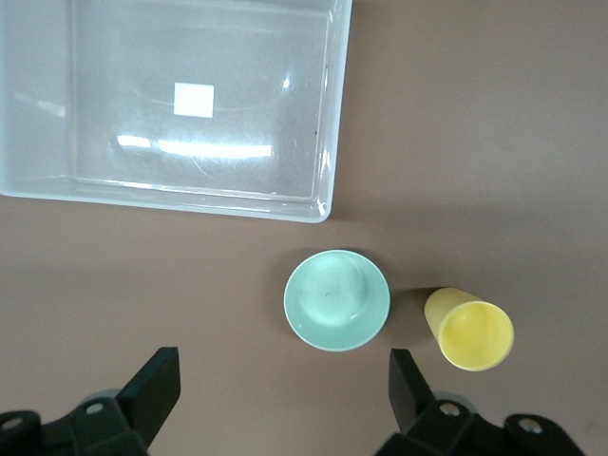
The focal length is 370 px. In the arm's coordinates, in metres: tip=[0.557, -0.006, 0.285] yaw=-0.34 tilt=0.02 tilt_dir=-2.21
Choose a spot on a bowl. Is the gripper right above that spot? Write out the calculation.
Bowl: at (336, 299)
Spot straight below the gripper: (300, 258)
Gap right in the picture ≈ 0.044 m
Gap up in the picture ≈ -0.052 m
Picture right, in the arm's axes = (cos(yaw), sin(yaw)) = (cos(-0.34), sin(-0.34)) = (0.943, -0.333)
Picture up, in the arm's axes = (-sin(yaw), cos(yaw)) = (0.333, 0.943)
Move = gap right × picture right + gap up × picture up = 0.044 × (0.943, -0.333) + (-0.052) × (0.333, 0.943) = (0.024, -0.064) m
Goal = tip + move = (0.557, -0.006) + (0.024, -0.064) = (0.581, -0.070) m
Distance to move = √(0.024² + (-0.064)²) = 0.068 m
Lined up (within 0.02 m)? 0.068 ≥ 0.02, so no
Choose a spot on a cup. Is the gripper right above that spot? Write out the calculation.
Cup: at (468, 330)
Spot straight below the gripper: (300, 258)
Gap right in the picture ≈ 0.195 m
Gap up in the picture ≈ -0.083 m
Picture right, in the arm's axes = (cos(yaw), sin(yaw)) = (cos(-0.34), sin(-0.34)) = (0.943, -0.333)
Picture up, in the arm's axes = (-sin(yaw), cos(yaw)) = (0.333, 0.943)
Move = gap right × picture right + gap up × picture up = 0.195 × (0.943, -0.333) + (-0.083) × (0.333, 0.943) = (0.156, -0.143) m
Goal = tip + move = (0.557, -0.006) + (0.156, -0.143) = (0.713, -0.149) m
Distance to move = √(0.156² + (-0.143)²) = 0.212 m
Lined up (within 0.02 m)? 0.212 ≥ 0.02, so no
